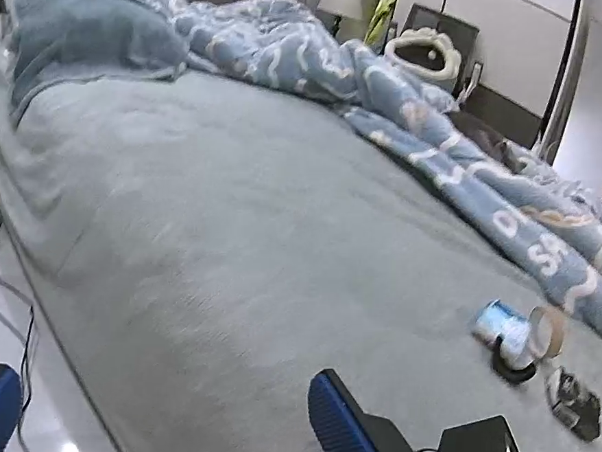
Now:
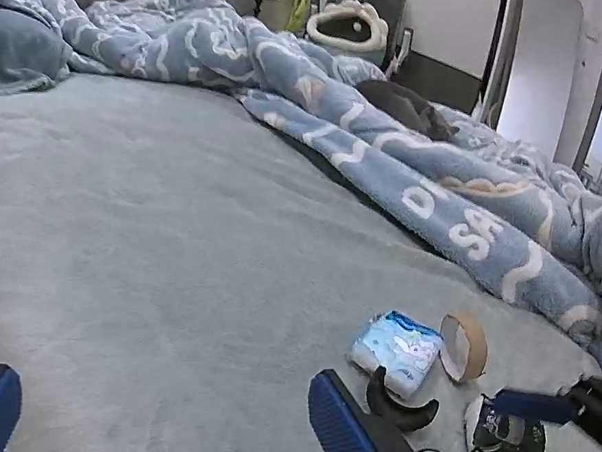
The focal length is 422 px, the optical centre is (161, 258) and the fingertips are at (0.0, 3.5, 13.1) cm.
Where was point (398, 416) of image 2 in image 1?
[509, 373]
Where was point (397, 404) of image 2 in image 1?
[507, 365]
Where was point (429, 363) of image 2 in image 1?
[525, 339]
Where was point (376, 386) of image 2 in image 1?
[496, 349]
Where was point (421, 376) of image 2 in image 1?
[521, 347]
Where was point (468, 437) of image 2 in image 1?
[552, 395]
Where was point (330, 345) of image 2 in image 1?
[458, 320]
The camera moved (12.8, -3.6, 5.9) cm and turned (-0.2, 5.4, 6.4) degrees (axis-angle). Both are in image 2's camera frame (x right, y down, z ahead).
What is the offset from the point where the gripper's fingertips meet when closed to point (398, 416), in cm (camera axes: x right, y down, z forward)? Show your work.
In image 1: (509, 373)
Lens distortion: significant, but it mostly cancels in the depth
With the camera's turn undone = (509, 373) rotated by (0.2, -5.4, -6.4) degrees = (456, 329)
Disparity in y = 329 - 416 = -87 px
Pixels from centre = 329 - 258 = 71 px
Depth = (focal length × move down - pixels from centre × move ahead) / disparity = (422 × (-3.6) - 71 × 5.9) / (-87) = (-1519.2 - 418.9) / (-87) = -1938.1 / (-87) = 22.3 cm
Right of the camera ≈ 15.0 cm
Down from the camera ≈ 10.0 cm
Offset = (right, down, depth) - fingertips = (15.0, 10.0, 22.3) - (0.0, 3.5, 13.1) = (15.0, 6.5, 9.2) cm
Between the fingers? no
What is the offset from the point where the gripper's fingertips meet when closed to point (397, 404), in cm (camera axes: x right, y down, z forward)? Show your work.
In image 1: (507, 365)
Lens distortion: significant, but it mostly cancels in the depth
With the camera's turn undone = (507, 365) rotated by (0.2, -5.4, -6.4) degrees = (454, 322)
Disparity in y = 322 - 404 = -82 px
Pixels from centre = 322 - 258 = 64 px
Depth = (focal length × move down - pixels from centre × move ahead) / disparity = (422 × (-3.6) - 64 × 5.9) / (-82) = (-1519.2 - 377.6) / (-82) = -1896.8 / (-82) = 23.1 cm
Right of the camera ≈ 15.2 cm
Down from the camera ≈ 9.5 cm
Offset = (right, down, depth) - fingertips = (15.2, 9.5, 23.1) - (0.0, 3.5, 13.1) = (15.2, 6.0, 10.0) cm
Between the fingers? no
